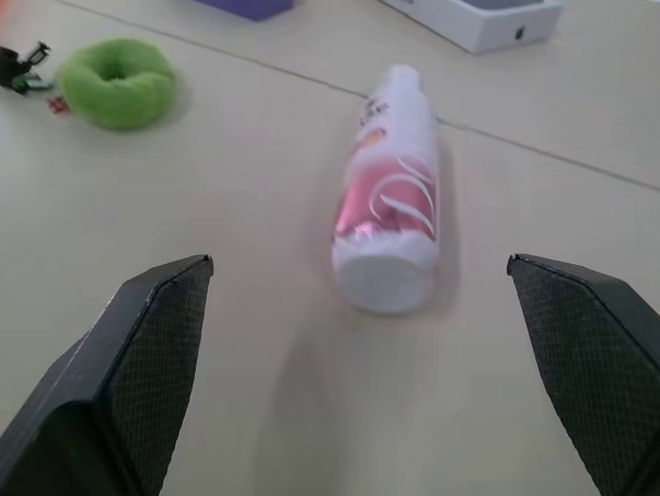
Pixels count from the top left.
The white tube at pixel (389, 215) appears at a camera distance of 5.6 inches.
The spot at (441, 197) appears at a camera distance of 8.3 inches.
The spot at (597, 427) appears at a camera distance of 2.7 inches.
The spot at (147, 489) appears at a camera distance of 2.5 inches.
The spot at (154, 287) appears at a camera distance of 2.8 inches.
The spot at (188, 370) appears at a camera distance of 3.2 inches.
